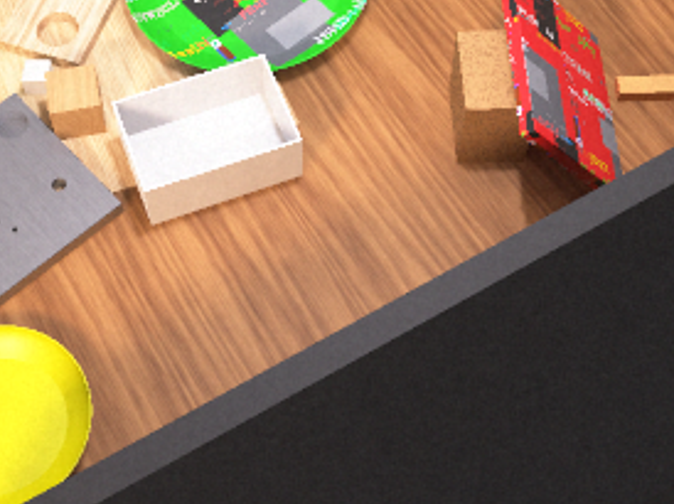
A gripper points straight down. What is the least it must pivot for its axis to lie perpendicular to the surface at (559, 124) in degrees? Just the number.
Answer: 51
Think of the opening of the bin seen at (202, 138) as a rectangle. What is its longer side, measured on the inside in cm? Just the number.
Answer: 13
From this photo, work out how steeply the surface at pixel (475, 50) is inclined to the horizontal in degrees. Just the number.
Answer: 0
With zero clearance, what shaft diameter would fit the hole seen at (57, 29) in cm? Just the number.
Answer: 4
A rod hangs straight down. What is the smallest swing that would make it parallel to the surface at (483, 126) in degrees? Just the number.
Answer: 0
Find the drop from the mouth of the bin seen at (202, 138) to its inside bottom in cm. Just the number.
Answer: 6
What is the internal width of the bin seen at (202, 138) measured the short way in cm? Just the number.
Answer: 9
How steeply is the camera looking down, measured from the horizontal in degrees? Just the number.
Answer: 63
